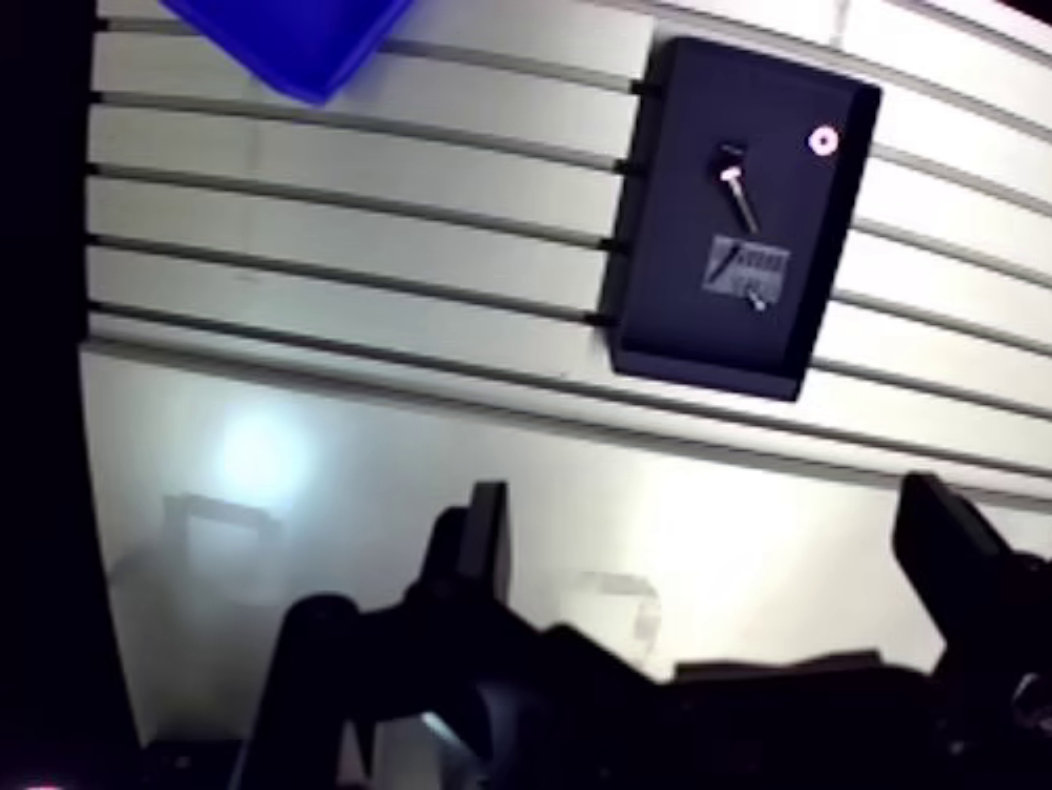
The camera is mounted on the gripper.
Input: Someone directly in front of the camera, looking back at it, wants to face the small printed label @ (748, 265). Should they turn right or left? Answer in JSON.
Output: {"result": "left"}
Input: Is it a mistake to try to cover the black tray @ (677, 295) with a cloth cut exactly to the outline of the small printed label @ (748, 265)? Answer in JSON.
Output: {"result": "yes"}
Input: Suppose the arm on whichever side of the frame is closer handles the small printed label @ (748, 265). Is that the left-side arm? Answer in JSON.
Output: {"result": "no"}
